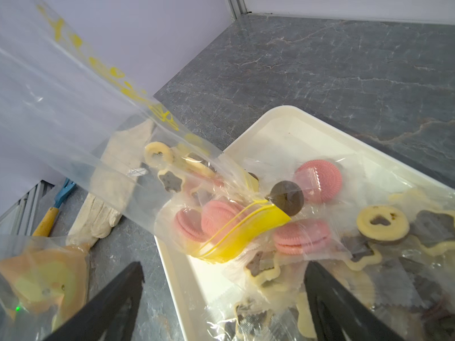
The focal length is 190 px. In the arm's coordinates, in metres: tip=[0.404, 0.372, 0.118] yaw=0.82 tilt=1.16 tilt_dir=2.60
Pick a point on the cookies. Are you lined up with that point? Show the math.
Cookies: pixel (318, 180)
Going straight down, the gripper lands at: (268, 292)
Error right in the image ≈ 0.062 m
Error up in the image ≈ 0.086 m
Image right, in the arm's axes = (cos(yaw), sin(yaw)) = (cos(0.82), sin(0.82)) = (0.682, 0.731)
Image up, in the arm's axes = (-sin(yaw), cos(yaw)) = (-0.731, 0.682)
Move = error right · image right + error up · image up = 0.062 · (0.682, 0.731) + 0.086 · (-0.731, 0.682) = (-0.021, 0.104) m
Target = tip + move = (0.404, 0.372) + (-0.021, 0.104) = (0.383, 0.476) m
Distance to move = √((-0.021)² + 0.104²) = 0.106 m
Lined up (within 0.02 m)? 0.106 ≥ 0.02, so no
